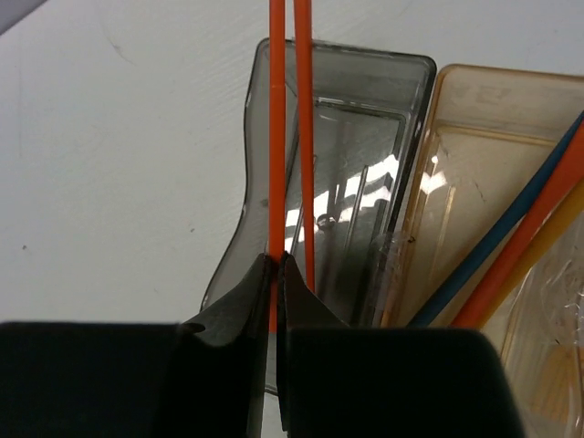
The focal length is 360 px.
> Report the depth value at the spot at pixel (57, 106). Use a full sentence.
Along the camera's viewing axis, the spot at pixel (57, 106) is 277 millimeters out.
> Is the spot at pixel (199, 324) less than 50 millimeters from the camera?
No
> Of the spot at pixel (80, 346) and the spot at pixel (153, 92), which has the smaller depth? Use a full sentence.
Of the spot at pixel (153, 92) and the spot at pixel (80, 346), the one nearer the lens is the spot at pixel (80, 346).
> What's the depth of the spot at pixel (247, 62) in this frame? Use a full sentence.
Relative to the camera, the spot at pixel (247, 62) sits at a depth of 235 millimeters.
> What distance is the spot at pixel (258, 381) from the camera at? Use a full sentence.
The z-distance from the camera to the spot at pixel (258, 381) is 102 millimeters.
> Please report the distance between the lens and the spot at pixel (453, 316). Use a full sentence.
Measured from the camera, the spot at pixel (453, 316) is 197 millimeters away.
